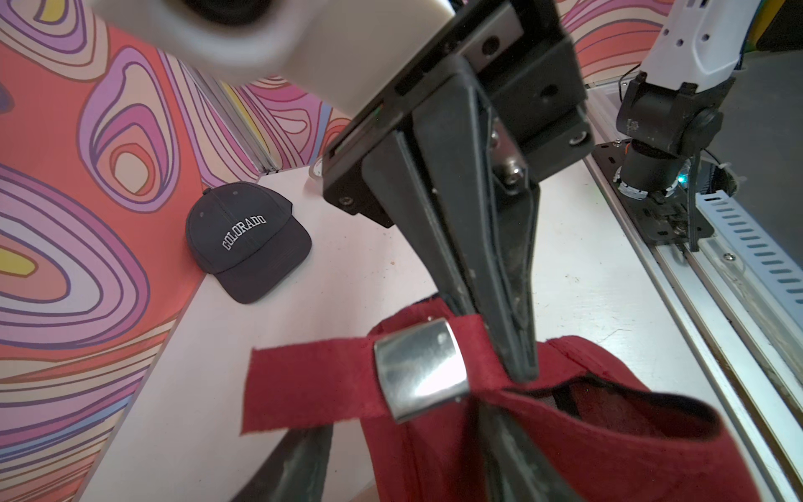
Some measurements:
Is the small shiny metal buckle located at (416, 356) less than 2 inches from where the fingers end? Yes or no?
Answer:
yes
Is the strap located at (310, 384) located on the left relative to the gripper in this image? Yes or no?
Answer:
yes
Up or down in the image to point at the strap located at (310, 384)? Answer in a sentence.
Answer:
Go up.
